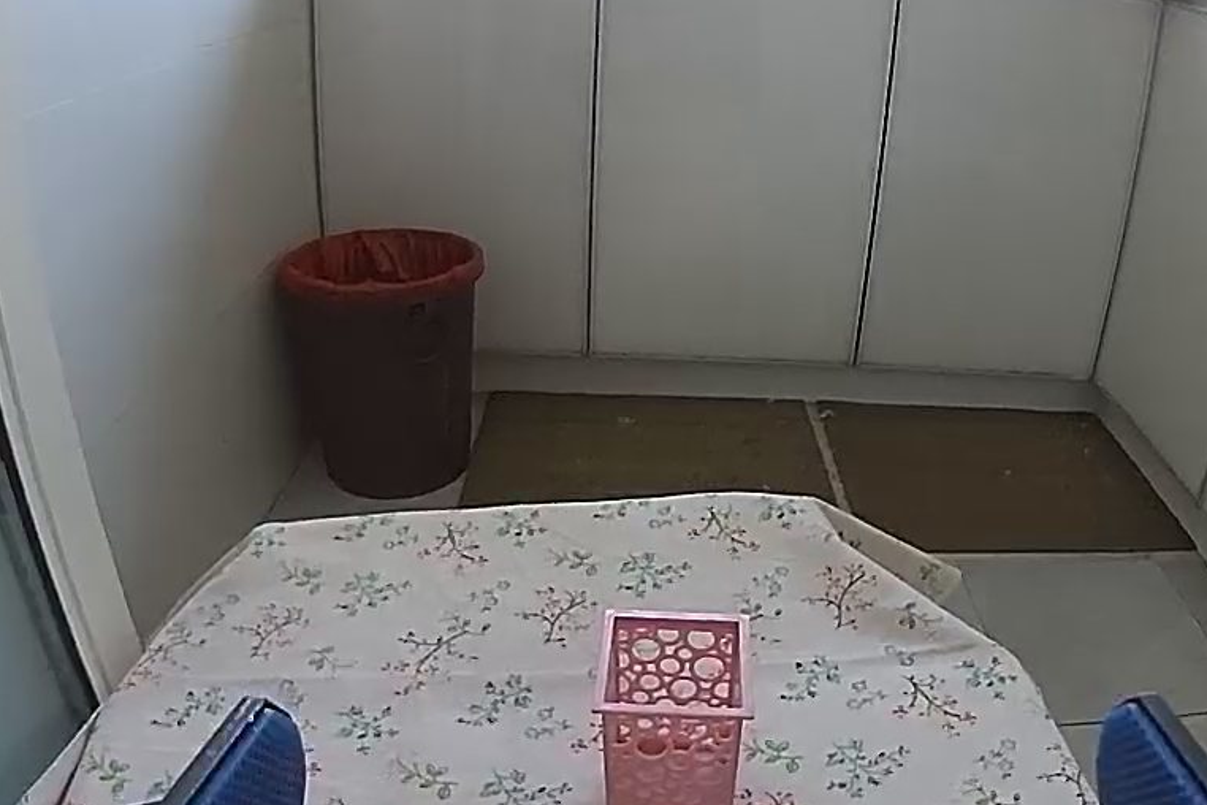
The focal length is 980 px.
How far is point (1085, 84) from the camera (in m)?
1.29
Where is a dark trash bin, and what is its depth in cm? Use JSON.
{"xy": [376, 306], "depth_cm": 110.4}
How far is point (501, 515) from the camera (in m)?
0.75
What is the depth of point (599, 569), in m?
0.70
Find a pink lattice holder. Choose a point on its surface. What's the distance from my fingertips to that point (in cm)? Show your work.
Where the fingertips would meet: at (704, 695), depth ~ 13.1 cm
Pink lattice holder: at (675, 671), depth ~ 51.9 cm
Ahead = object depth - fingertip depth = 51.9 - 13.1 = 38.8 cm
Right of the fingertips ~ -1.6 cm
Down from the fingertips ~ 9.0 cm
Straight-line distance = sqrt(ahead**2 + right**2 + down**2) = sqrt(38.8**2 + (-1.6)**2 + 9.0**2) = 39.9 cm
